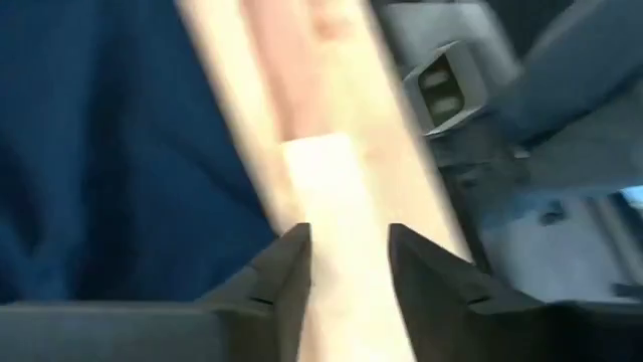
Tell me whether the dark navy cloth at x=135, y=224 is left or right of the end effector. left
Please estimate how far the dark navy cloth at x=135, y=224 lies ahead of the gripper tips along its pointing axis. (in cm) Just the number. 4.1
